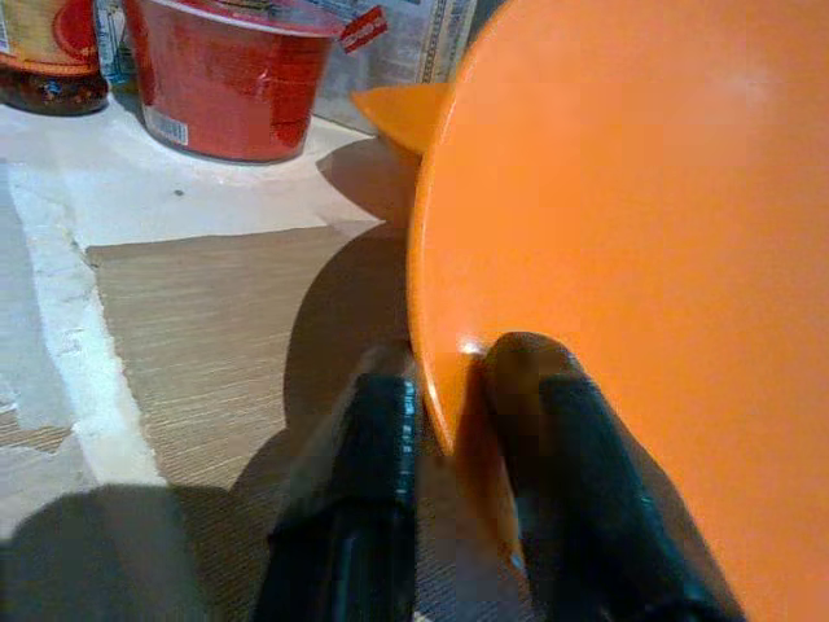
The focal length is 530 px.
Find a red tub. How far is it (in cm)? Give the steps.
Pixel: (228, 74)
Edges: (139, 80), (317, 80)
Span in pixels = 317 - 139 = 178 px
Physical span: about 10.5 cm
Depth = focal length * physical span / span in pixels = 530 * 10.5 / 178 = 31.3 cm
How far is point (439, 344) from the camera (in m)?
0.094
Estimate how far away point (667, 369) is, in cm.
12.2
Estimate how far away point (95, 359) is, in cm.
17.5
